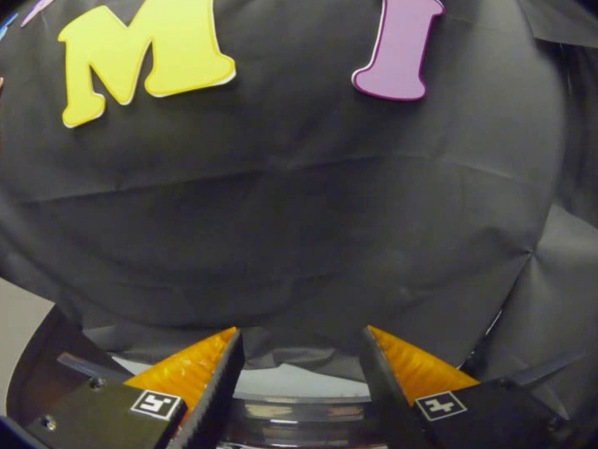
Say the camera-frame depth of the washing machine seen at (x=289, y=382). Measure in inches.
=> 35.7in
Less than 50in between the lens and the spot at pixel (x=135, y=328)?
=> Yes
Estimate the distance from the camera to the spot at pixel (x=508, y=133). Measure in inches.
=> 13.1in
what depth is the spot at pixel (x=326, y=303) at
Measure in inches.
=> 29.1in
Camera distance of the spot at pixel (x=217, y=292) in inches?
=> 27.3in
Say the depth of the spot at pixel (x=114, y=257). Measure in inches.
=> 22.8in
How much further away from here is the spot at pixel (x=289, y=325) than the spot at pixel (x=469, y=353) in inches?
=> 11.0in
